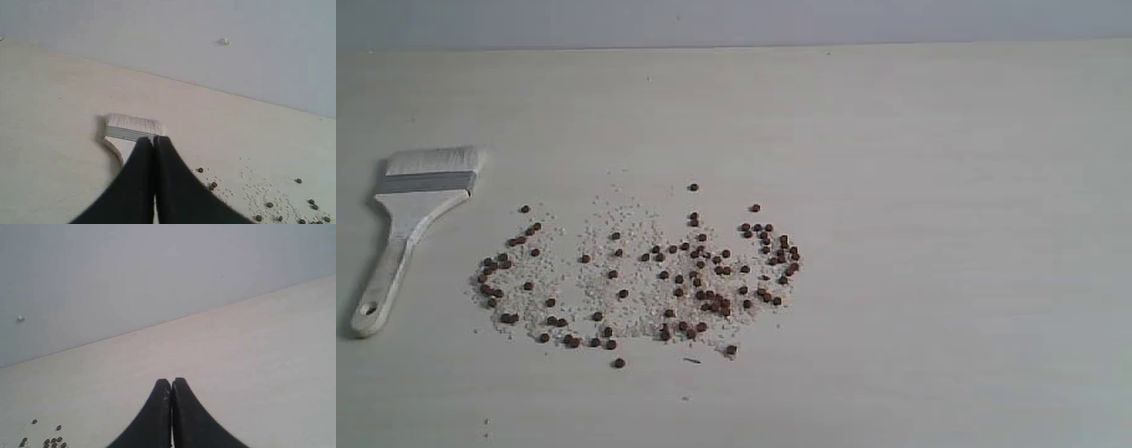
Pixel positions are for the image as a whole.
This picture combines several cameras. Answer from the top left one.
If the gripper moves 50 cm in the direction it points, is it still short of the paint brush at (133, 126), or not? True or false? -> False
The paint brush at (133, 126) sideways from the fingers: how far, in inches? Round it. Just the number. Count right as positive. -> -1
